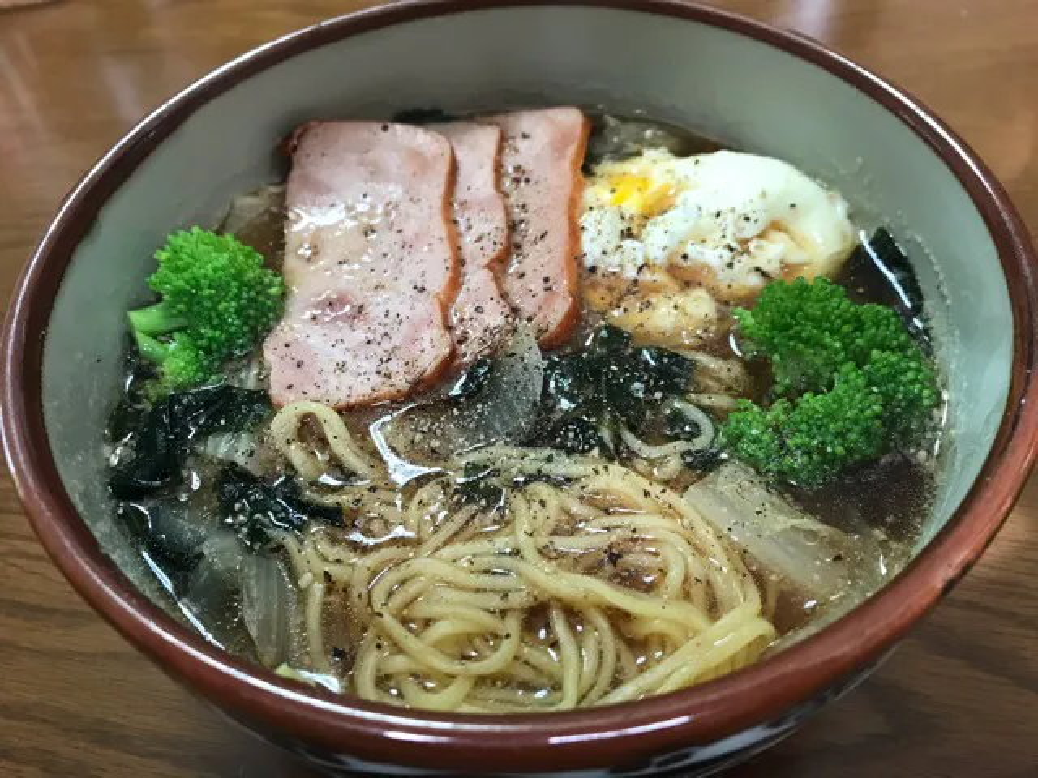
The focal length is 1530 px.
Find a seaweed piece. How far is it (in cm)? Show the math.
Position in the image: (182, 433)
Edge pixels: (109, 485), (260, 389)
Span in pixels = sqrt((260 - 109)^2 + (485 - 389)^2) = 179 px
Actual span ≈ 3.5 cm
Distance from the camera = focal length * actual span / span in pixels = 1530 * 3.5 / 179 = 29.9 cm
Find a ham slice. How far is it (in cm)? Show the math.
Position in the image: (365, 265)
Edge pixels: (346, 407), (381, 125)
Span in pixels = sqrt((381 - 346)^2 + (407 - 125)^2) = 284 px
Actual span ≈ 6.1 cm
Distance from the camera = focal length * actual span / span in pixels = 1530 * 6.1 / 284 = 32.9 cm
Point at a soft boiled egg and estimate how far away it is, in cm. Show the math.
Position in the image: (701, 237)
Edge pixels: (584, 260), (847, 211)
Span in pixels = sqrt((847 - 584)^2 + (260 - 211)^2) = 268 px
Actual span ≈ 5.7 cm
Distance from the camera = focal length * actual span / span in pixels = 1530 * 5.7 / 268 = 32.5 cm
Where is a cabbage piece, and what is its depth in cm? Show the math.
Position in the image: (785, 535)
Edge pixels: (694, 483), (875, 587)
Span in pixels = sqrt((875 - 694)^2 + (587 - 483)^2) = 209 px
Actual span ≈ 3.8 cm
Distance from the camera = focal length * actual span / span in pixels = 1530 * 3.8 / 209 = 27.8 cm
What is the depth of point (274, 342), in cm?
31.6
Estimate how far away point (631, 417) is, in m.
0.303
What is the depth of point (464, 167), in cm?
34.3
